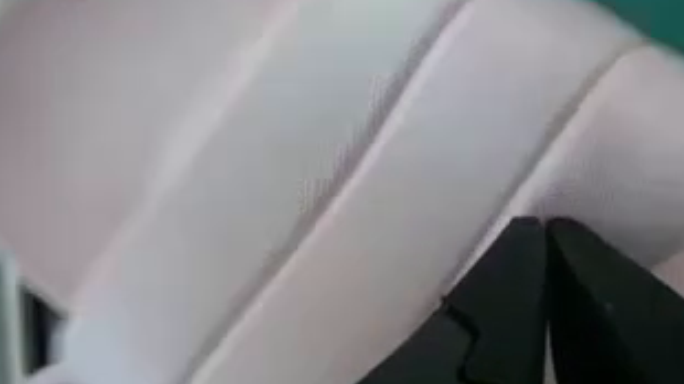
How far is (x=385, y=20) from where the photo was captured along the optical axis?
0.12 meters

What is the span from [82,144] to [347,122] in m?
0.06

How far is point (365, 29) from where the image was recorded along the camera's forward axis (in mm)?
124

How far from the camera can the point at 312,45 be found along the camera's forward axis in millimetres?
128

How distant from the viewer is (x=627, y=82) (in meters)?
0.11

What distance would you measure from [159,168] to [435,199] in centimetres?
5.9

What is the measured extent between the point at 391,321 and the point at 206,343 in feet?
0.12

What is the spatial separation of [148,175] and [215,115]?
0.02 metres

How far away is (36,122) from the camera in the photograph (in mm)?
154

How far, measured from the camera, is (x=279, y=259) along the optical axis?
0.430 feet

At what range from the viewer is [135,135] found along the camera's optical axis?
15.0cm

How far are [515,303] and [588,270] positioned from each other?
0.044 ft

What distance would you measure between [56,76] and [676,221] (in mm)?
120

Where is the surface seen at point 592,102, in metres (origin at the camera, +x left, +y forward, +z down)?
(-0.040, 0.109, -0.014)

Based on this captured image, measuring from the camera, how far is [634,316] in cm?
6.9

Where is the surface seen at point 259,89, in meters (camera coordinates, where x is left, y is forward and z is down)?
(0.014, 0.133, -0.019)

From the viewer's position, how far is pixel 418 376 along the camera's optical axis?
0.06 m

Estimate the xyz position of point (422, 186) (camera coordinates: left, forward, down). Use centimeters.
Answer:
(-1.3, 11.8, -0.1)
